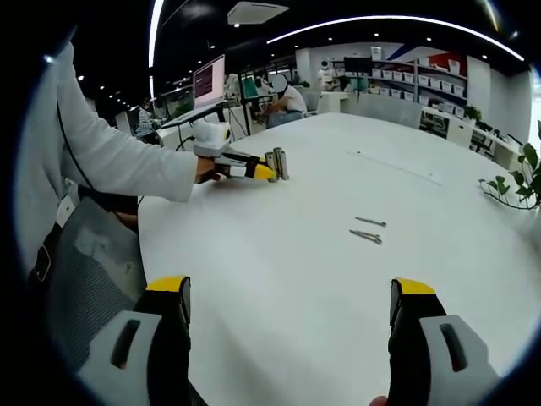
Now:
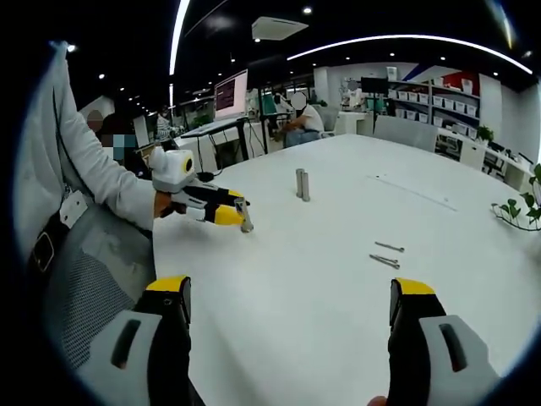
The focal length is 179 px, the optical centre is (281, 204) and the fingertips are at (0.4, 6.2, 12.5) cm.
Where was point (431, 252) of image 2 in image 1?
[415, 227]
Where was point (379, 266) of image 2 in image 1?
[360, 241]
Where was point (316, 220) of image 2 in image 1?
[296, 198]
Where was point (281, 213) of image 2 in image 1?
[261, 194]
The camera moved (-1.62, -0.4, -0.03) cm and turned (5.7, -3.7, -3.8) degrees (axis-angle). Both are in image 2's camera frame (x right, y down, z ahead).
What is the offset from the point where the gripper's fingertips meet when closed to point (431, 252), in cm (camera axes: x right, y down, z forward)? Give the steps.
Same point in image 1: (415, 227)
Lens distortion: too large to triangulate
Estimated depth ≈ 21.0 cm
Right of the camera ≈ 24.8 cm
Down from the camera ≈ 8.0 cm
From the fingertips = (right, down, depth) - fingertips = (24.8, 8.0, 21.0) - (0.4, 6.2, 12.5) = (24.4, 1.8, 8.5) cm
If I closed now, would that point be between the fingertips? no
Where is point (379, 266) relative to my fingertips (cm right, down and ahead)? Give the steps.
Same point in image 1: (360, 241)
Lens distortion: too large to triangulate
Estimated depth ≈ 21.8 cm
Right of the camera ≈ 14.1 cm
Down from the camera ≈ 8.9 cm
From the fingertips = (right, down, depth) - fingertips = (14.1, 8.9, 21.8) - (0.4, 6.2, 12.5) = (13.7, 2.7, 9.3) cm
If I closed now, would that point be between the fingertips? no
